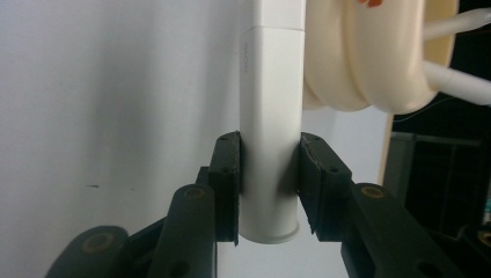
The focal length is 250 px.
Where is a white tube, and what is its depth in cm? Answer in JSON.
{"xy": [461, 85], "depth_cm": 14.2}
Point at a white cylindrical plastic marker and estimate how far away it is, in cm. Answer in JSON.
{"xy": [271, 20], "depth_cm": 7.4}
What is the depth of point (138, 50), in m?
0.126
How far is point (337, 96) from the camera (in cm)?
15.7
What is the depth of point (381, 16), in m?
0.114
